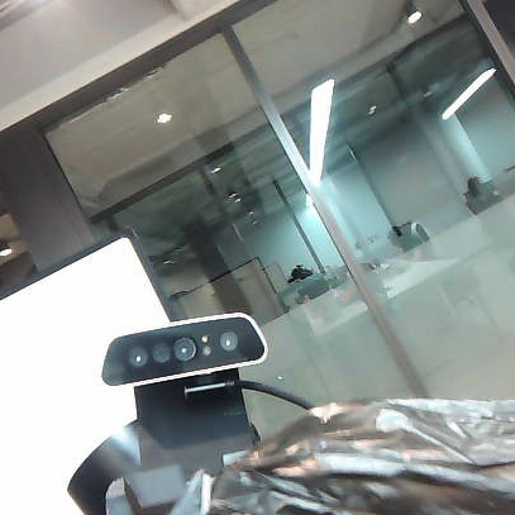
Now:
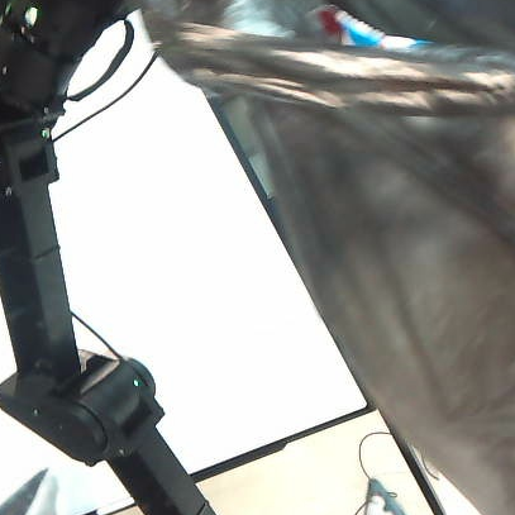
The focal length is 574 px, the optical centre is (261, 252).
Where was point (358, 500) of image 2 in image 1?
out of view
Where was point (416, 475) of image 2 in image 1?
out of view
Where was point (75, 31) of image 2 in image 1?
moved
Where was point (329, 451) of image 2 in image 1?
out of view
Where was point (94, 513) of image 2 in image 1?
out of view
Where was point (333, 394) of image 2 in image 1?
out of view
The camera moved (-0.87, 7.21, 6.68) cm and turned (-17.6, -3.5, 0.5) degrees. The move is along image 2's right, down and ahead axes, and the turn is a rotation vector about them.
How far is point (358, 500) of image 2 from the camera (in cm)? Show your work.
Same point in image 1: out of view, so can't triangulate
Depth by eye ≈ 196.6 cm
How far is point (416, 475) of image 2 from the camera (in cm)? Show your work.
Same point in image 1: out of view, so can't triangulate
Depth by eye ≈ 122.8 cm
